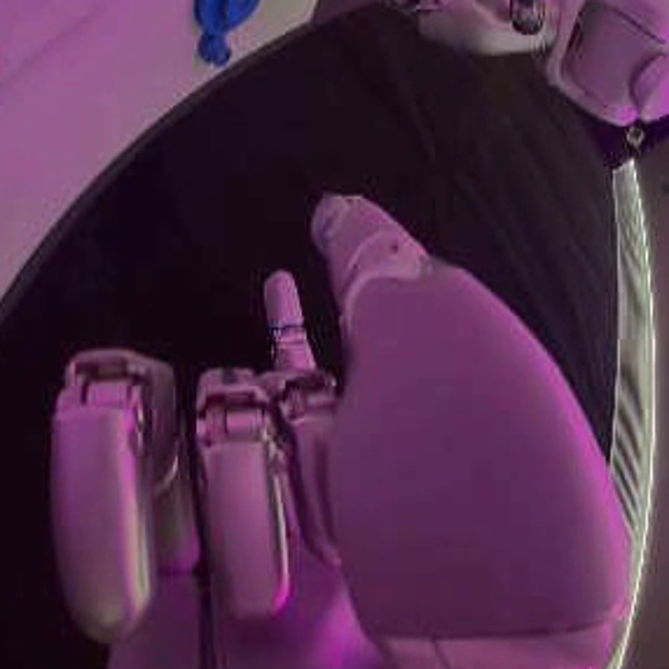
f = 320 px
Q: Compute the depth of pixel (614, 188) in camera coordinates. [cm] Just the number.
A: 167.9
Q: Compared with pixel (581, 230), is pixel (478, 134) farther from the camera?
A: No
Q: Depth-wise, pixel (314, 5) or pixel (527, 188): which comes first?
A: pixel (314, 5)
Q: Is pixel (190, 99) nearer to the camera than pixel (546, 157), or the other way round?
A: pixel (190, 99)
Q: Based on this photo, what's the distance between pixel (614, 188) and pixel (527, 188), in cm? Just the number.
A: 144.3
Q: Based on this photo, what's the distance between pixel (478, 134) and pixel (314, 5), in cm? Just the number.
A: 96.8
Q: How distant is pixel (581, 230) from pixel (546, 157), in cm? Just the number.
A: 34.7
